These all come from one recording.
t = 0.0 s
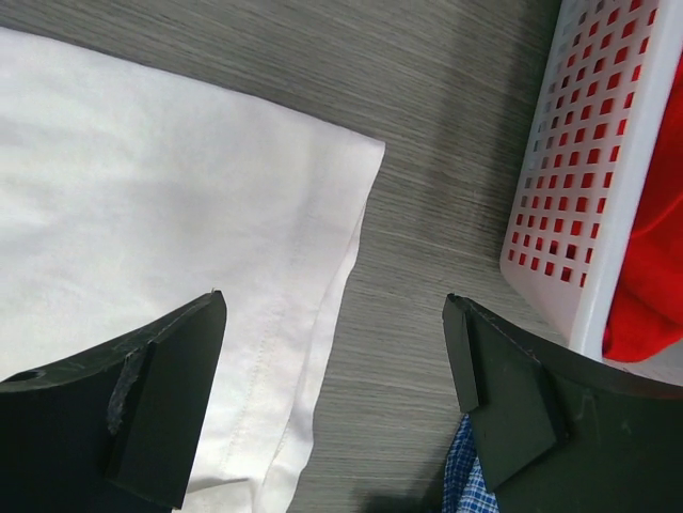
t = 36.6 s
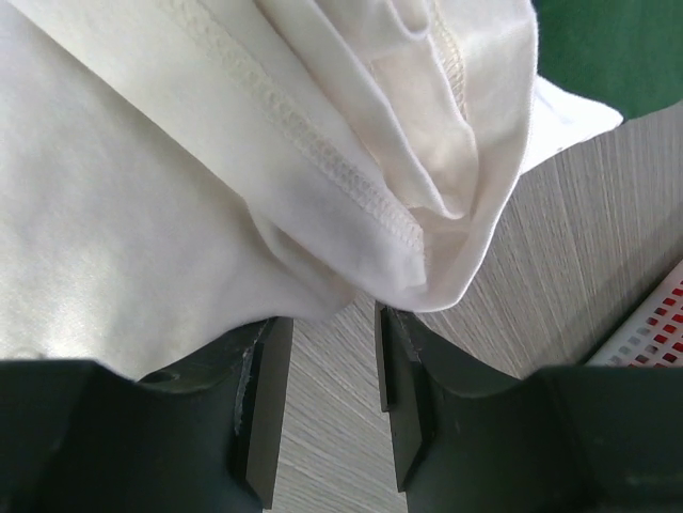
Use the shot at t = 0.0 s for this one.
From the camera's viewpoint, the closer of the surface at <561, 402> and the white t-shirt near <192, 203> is the surface at <561, 402>.
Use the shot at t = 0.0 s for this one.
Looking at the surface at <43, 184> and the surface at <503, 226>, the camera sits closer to the surface at <43, 184>.
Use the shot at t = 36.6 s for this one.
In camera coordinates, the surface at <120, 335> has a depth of 14.2 cm.
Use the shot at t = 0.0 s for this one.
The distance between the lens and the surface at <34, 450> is 6.0 cm.
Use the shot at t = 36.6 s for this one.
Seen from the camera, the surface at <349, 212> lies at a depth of 11.9 cm.
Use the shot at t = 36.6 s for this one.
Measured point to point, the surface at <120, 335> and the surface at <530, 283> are 23.0 cm apart.
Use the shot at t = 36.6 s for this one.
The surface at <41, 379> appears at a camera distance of 3.4 cm.
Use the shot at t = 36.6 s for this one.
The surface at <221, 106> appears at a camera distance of 10.2 cm.
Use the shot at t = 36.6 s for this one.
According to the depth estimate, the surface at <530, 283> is 26.3 cm from the camera.
